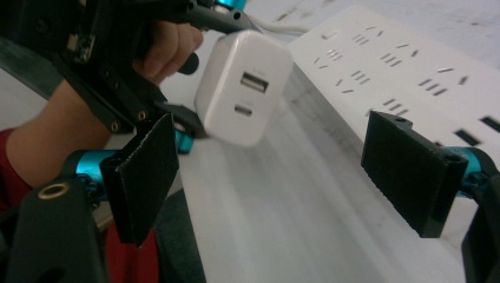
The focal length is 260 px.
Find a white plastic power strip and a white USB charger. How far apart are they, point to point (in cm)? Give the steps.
White plastic power strip: at (377, 67), depth: about 19.5 cm
White USB charger: at (250, 61), depth: about 11.8 cm
Difference in the image plane: about 10.0 cm
Depth difference = 19.5 - 11.8 = 7.7 cm
Distance = sqrt(difference in the image plane^2 + depth difference^2) = sqrt(10.0^2 + 7.7^2) = 12.6 cm
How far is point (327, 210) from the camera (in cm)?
17.8
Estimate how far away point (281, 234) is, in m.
0.183
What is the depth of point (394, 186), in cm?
9.1
